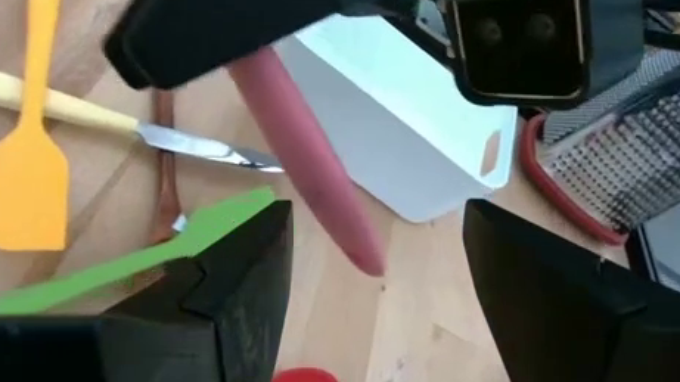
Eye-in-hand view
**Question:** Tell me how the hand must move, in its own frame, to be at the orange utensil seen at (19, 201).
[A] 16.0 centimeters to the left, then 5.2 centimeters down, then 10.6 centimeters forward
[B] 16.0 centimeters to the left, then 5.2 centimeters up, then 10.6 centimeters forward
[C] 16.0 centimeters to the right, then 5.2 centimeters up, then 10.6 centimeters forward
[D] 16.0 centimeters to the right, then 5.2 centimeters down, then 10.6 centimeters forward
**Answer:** [A]

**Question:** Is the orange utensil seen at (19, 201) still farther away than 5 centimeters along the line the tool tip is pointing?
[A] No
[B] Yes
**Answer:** [B]

